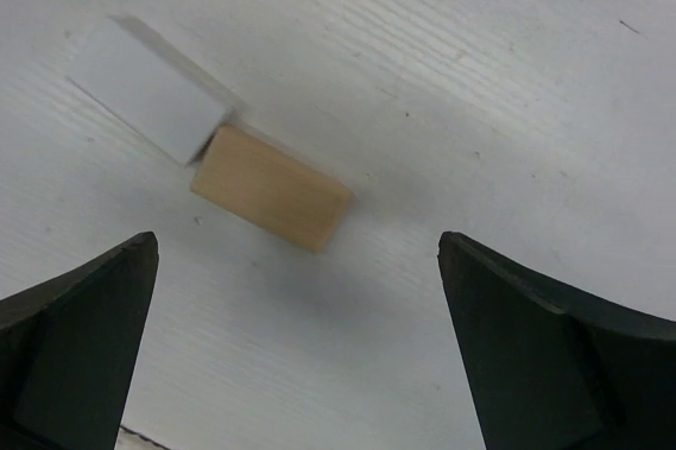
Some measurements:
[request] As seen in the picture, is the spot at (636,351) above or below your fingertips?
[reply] below
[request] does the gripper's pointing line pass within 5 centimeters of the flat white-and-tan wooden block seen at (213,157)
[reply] yes
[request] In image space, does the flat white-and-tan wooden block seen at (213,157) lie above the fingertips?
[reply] yes
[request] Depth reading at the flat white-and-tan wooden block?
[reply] around 18.1 centimeters
